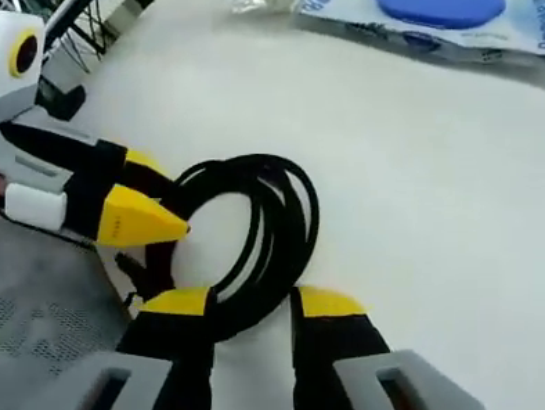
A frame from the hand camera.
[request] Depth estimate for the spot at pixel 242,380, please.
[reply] Roughly 0.129 metres
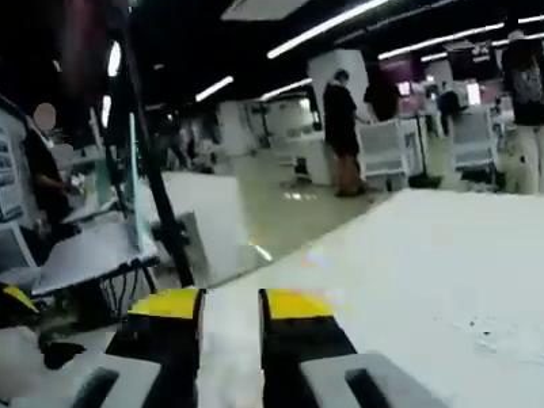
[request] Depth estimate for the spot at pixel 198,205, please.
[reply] Roughly 2.002 metres
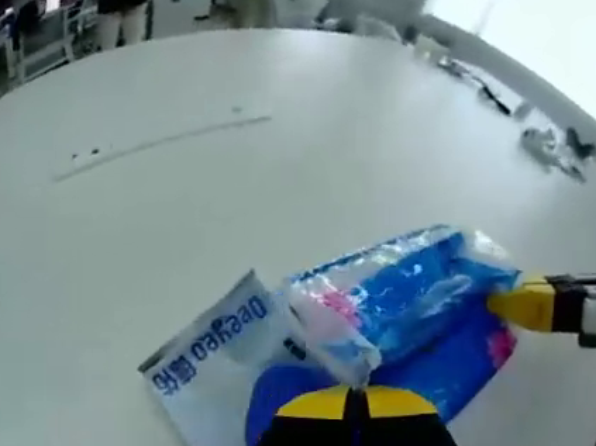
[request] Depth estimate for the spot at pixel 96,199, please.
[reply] Roughly 0.257 metres
